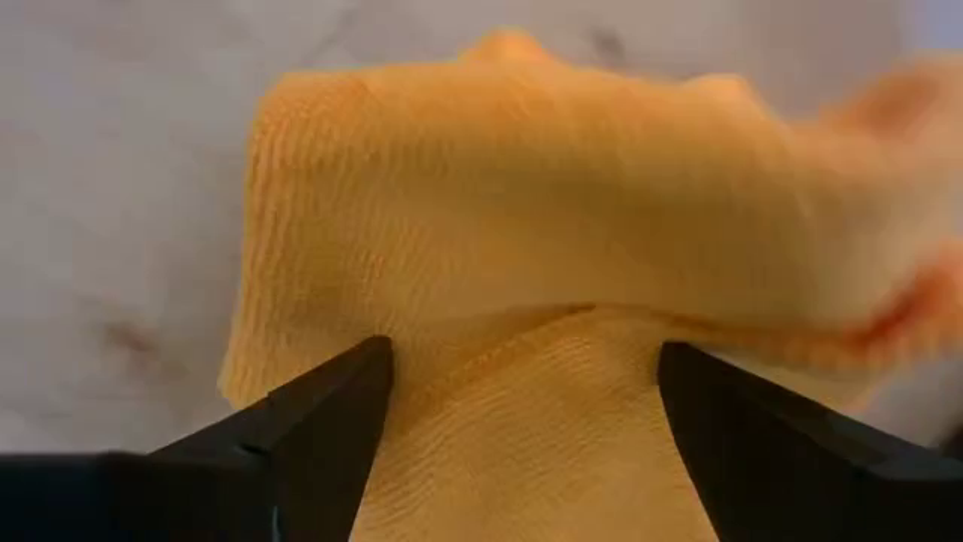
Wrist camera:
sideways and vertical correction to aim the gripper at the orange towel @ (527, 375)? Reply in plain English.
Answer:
About 0.1 cm left and 0.5 cm down.
